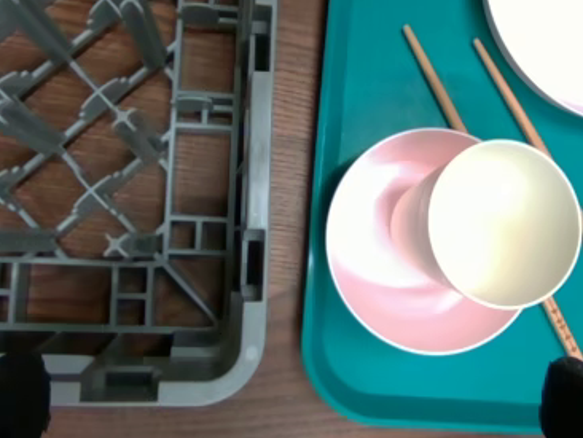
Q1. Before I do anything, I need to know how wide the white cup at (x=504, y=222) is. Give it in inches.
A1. about 2.9 in

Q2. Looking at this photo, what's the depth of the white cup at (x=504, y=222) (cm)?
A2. about 24.6 cm

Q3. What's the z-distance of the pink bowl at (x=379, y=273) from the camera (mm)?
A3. about 310 mm

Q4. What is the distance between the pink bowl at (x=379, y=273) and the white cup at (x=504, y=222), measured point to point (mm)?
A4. about 88 mm

